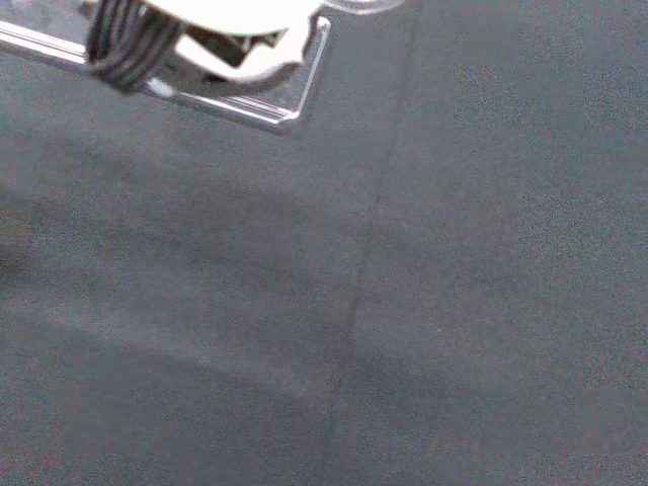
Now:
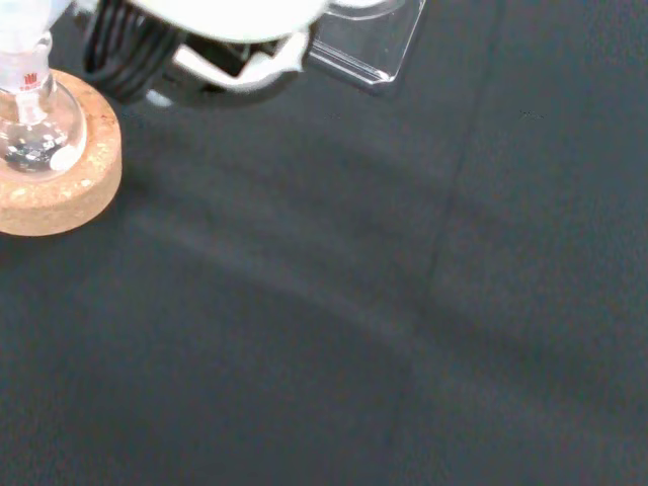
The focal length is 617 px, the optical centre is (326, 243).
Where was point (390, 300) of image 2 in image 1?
[306, 354]
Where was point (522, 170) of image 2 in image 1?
[449, 192]
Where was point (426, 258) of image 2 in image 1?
[346, 302]
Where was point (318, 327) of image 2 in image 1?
[223, 398]
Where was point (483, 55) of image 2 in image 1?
[397, 78]
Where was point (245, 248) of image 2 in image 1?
[135, 320]
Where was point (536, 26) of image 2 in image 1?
[452, 42]
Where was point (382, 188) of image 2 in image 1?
[292, 232]
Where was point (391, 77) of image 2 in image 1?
[295, 113]
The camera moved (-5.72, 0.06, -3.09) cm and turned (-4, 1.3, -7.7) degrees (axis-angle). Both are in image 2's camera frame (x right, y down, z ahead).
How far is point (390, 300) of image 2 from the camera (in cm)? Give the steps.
Match in image 1: (306, 354)
Lens distortion: small
With the camera's turn undone = (306, 354) rotated by (4, -1.3, 7.7) degrees = (281, 306)
Disparity in x = 281 − 390 = -109 px
Pixels from centre = 281 − 326 = -45 px
Depth = (focal length × move right − pixels from centre × move ahead) ÷ disparity = (617 × (-5.72) − (-45) × (-3.09)) ÷ (-109) = (-3529.24 − 139.05) ÷ (-109) = -3668.29 ÷ (-109) = 33.7 cm
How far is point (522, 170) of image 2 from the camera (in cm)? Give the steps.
Match in image 1: (449, 192)
Lens distortion: small
With the camera's turn undone = (449, 192) rotated by (4, -1.3, 7.7) degrees = (444, 165)
Disparity in x = 444 − 522 = -78 px
Pixels from centre = 444 − 326 = 118 px
Depth = (focal length × move right − pixels from centre × move ahead) ÷ disparity = (617 × (-5.72) − 118 × (-3.09)) ÷ (-78) = (-3529.24 − (-364.62)) ÷ (-78) = -3164.62 ÷ (-78) = 40.6 cm
